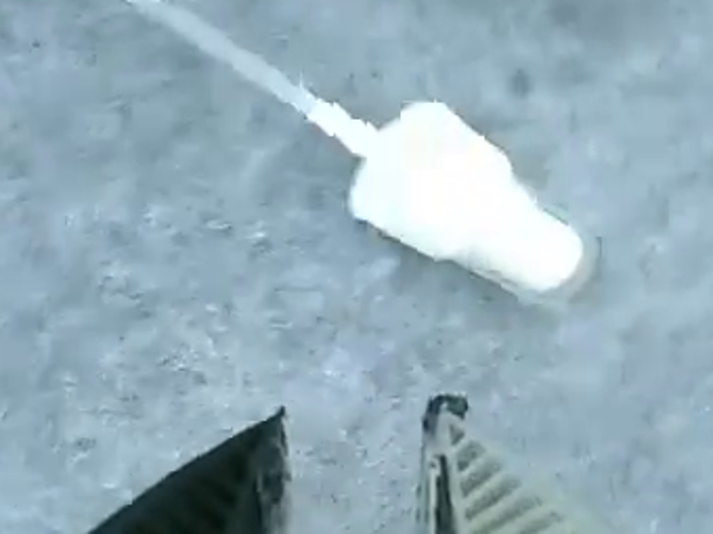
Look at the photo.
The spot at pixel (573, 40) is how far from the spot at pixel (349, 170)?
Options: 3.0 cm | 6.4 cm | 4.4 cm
4.4 cm
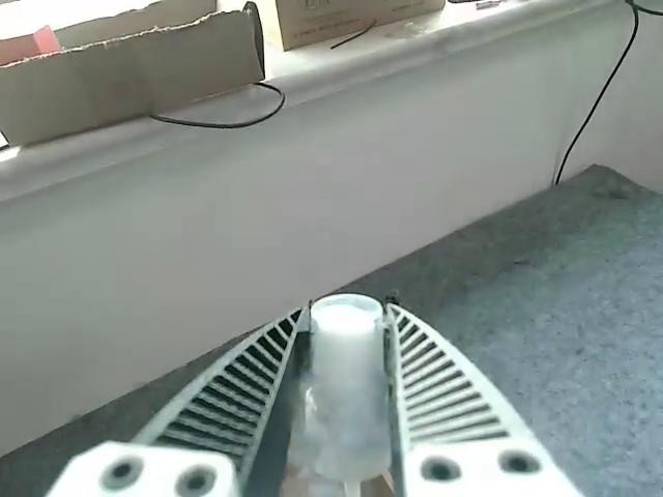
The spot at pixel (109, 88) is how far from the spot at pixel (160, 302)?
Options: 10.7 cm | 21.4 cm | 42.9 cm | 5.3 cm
21.4 cm
